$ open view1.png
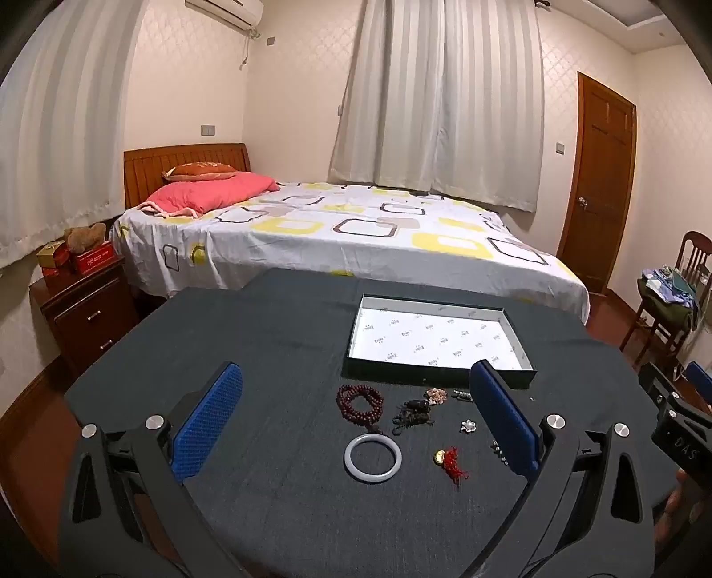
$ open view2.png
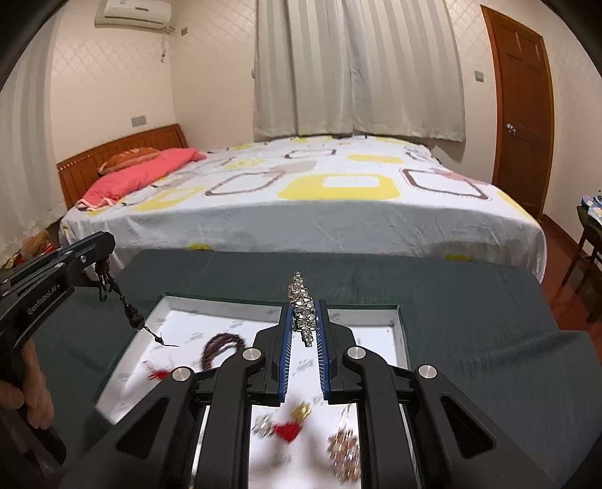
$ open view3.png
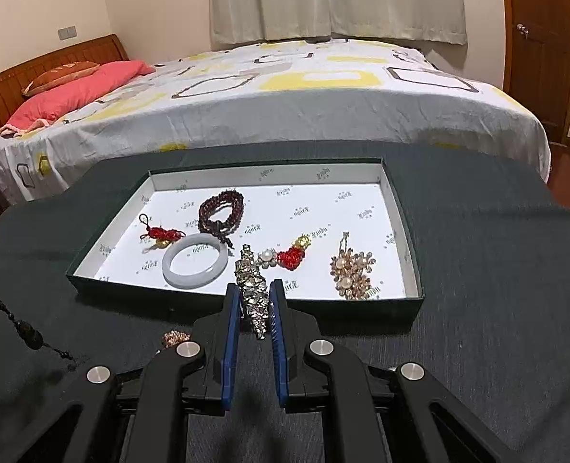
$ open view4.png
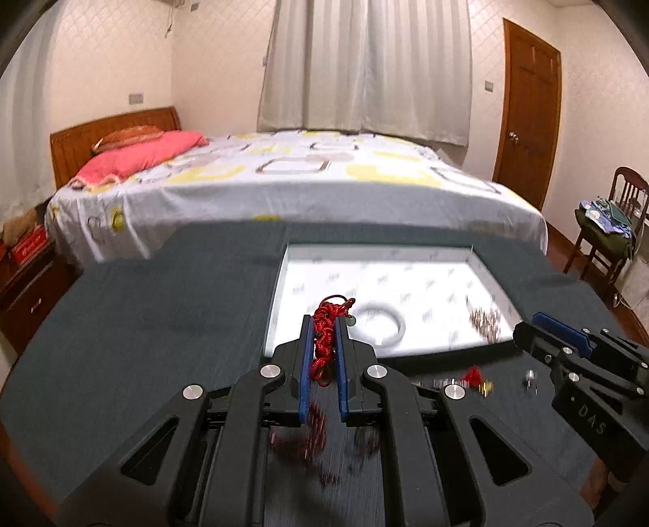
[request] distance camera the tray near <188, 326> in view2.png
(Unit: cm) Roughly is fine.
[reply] The tray near <188, 326> in view2.png is at a depth of 28cm.
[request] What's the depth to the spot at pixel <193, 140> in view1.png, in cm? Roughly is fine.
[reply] The distance from the camera to the spot at pixel <193, 140> in view1.png is 153cm.
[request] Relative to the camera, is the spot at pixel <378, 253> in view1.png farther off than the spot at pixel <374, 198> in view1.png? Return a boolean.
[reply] False
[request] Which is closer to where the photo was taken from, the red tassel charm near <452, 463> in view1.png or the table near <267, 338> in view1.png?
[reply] Of the table near <267, 338> in view1.png and the red tassel charm near <452, 463> in view1.png, the one nearer the lens is the red tassel charm.
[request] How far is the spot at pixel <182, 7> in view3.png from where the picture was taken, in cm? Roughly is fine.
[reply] The distance between the lens and the spot at pixel <182, 7> in view3.png is 152cm.
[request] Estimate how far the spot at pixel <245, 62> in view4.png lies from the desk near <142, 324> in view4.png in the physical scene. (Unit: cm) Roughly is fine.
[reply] The segment joining the desk near <142, 324> in view4.png and the spot at pixel <245, 62> in view4.png has a length of 209cm.
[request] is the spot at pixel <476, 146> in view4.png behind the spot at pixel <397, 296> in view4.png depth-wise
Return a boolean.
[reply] True
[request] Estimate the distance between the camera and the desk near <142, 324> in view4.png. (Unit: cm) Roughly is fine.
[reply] The depth at the desk near <142, 324> in view4.png is 27cm.
